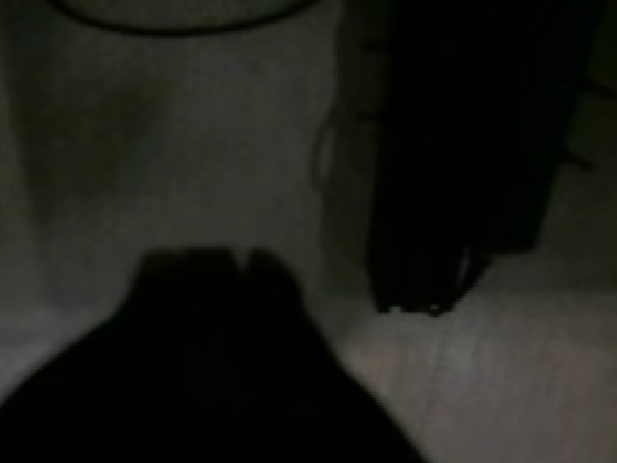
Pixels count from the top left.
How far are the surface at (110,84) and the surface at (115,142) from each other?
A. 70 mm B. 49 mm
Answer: B
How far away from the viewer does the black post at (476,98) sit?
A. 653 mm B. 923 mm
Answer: A
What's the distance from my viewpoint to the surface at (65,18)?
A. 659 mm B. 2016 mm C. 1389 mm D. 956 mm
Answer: A
